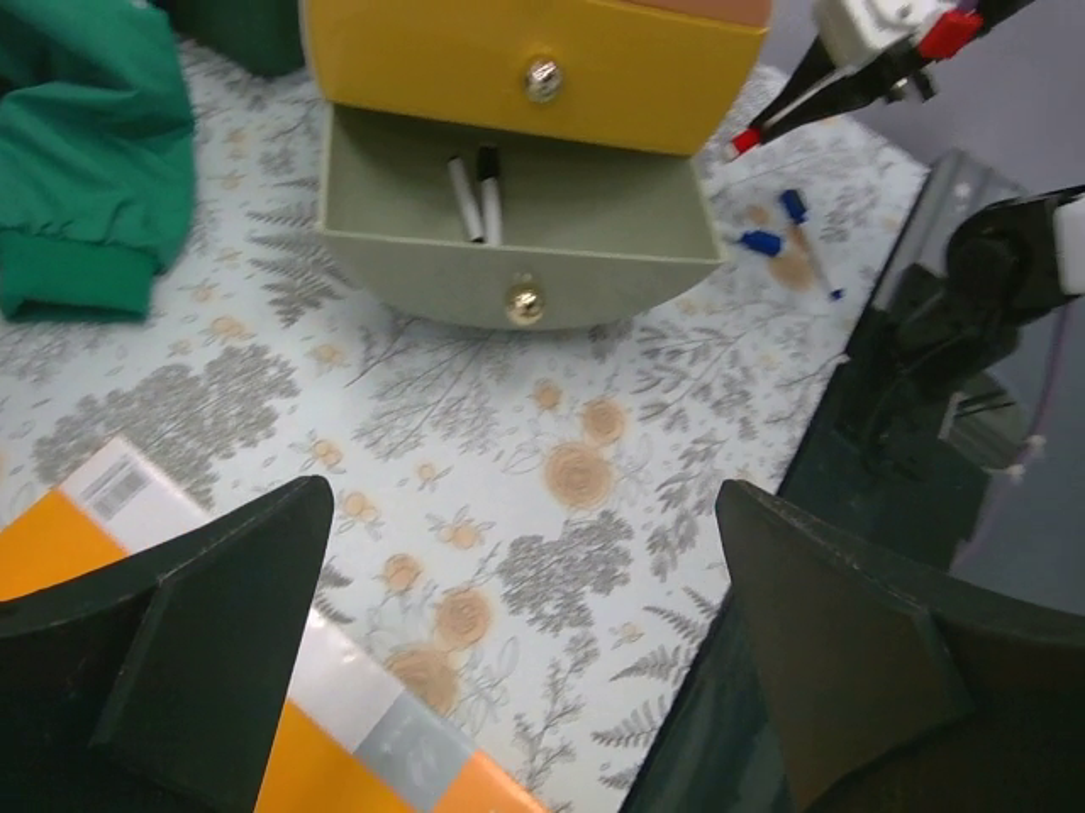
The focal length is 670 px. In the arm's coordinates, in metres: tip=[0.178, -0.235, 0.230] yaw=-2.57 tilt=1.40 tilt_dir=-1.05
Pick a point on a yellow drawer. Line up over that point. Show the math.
Yellow drawer: pixel (653, 77)
Where the gripper would land: (419, 651)
Error right in the picture ≈ 0.084 m
Error up in the picture ≈ 0.265 m
Picture right, in the arm's axes = (cos(yaw), sin(yaw)) = (cos(-2.57), sin(-2.57)) = (-0.841, -0.541)
Picture up, in the arm's axes = (-sin(yaw), cos(yaw)) = (0.541, -0.841)
Move = error right · picture right + error up · picture up = 0.084 · (-0.841, -0.541) + 0.265 · (0.541, -0.841) = (0.073, -0.268) m
New position = tip + move = (0.178, -0.235) + (0.073, -0.268) = (0.251, -0.503) m
Distance to move = √(0.073² + (-0.268)²) = 0.278 m
Lined up already (within 0.02 m)? 0.278 ≥ 0.02, so no
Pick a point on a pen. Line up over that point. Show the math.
Pen: pixel (465, 199)
Where the gripper would land: (419, 651)
Error right in the picture ≈ 0.003 m
Error up in the picture ≈ 0.268 m
Picture right, in the arm's axes = (cos(yaw), sin(yaw)) = (cos(-2.57), sin(-2.57)) = (-0.841, -0.541)
Picture up, in the arm's axes = (-sin(yaw), cos(yaw)) = (0.541, -0.841)
Move = error right · picture right + error up · picture up = 0.003 · (-0.841, -0.541) + 0.268 · (0.541, -0.841) = (0.142, -0.227) m
New position = tip + move = (0.178, -0.235) + (0.142, -0.227) = (0.320, -0.462) m
Distance to move = √(0.142² + (-0.227)²) = 0.268 m
Lined up already (within 0.02 m)? 0.268 ≥ 0.02, so no
